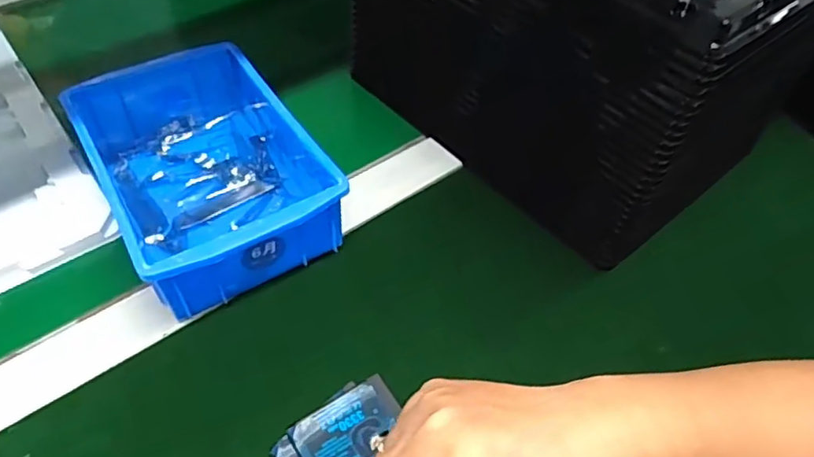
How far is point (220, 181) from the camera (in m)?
0.38
